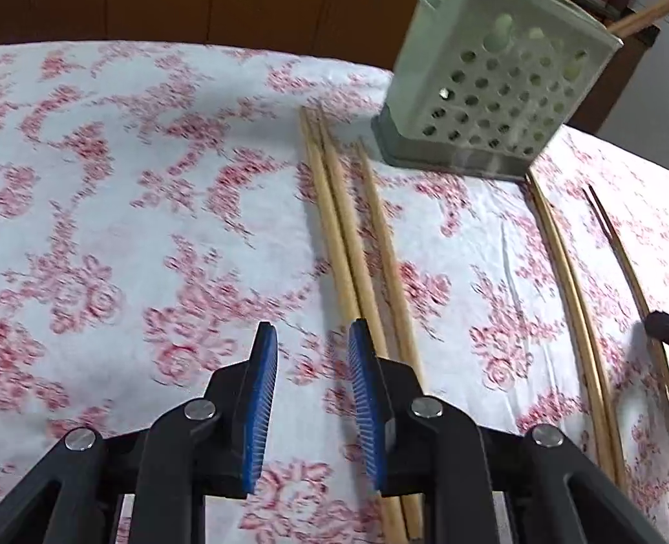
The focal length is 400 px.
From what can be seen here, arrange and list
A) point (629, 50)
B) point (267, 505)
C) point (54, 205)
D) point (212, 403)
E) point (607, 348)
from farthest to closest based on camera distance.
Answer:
point (629, 50), point (607, 348), point (54, 205), point (267, 505), point (212, 403)

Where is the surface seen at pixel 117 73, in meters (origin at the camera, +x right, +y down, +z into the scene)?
(-0.167, -0.149, 0.245)

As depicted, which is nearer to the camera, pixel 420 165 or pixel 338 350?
pixel 338 350

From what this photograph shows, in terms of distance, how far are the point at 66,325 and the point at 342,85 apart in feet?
0.885

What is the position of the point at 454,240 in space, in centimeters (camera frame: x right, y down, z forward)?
(7.3, -1.8, 23.4)

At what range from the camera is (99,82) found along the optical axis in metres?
0.235

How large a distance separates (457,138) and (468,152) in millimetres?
18

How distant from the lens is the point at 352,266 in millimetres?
200

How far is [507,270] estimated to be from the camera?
9.05 inches

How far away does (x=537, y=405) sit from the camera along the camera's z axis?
18.0cm

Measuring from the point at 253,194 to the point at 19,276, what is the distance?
13.3 centimetres

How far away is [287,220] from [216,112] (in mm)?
104

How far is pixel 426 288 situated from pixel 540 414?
0.092 m

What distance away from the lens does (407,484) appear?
71 mm

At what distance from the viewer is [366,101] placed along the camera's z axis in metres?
0.299

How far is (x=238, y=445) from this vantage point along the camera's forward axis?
7.5 centimetres

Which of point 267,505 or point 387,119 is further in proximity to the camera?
point 387,119

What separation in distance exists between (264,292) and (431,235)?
0.108 metres

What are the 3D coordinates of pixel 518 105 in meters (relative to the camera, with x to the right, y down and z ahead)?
(0.125, -0.108, 0.229)

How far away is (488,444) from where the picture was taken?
0.252 feet

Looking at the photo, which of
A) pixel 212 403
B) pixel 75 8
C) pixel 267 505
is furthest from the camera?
pixel 75 8

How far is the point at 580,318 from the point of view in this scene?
0.218 metres

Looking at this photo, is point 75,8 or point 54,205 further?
point 75,8
